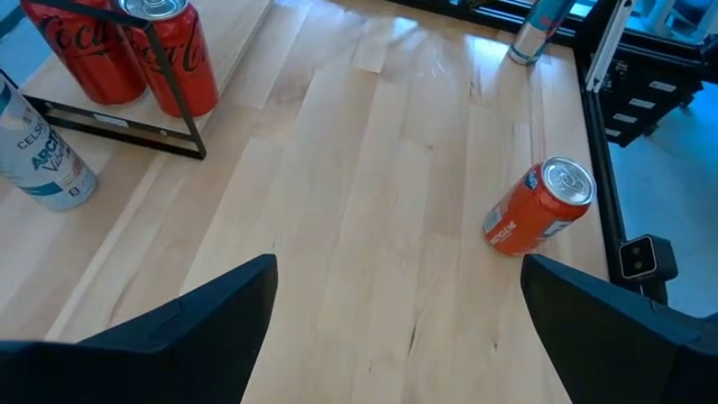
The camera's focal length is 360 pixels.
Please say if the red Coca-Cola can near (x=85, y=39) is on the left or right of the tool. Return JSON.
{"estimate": "left"}

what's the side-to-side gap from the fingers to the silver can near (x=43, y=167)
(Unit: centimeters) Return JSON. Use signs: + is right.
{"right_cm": -30.0}

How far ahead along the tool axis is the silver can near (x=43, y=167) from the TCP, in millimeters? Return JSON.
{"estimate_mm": 220}

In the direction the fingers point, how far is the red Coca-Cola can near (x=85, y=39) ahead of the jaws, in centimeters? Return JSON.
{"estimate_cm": 25.9}

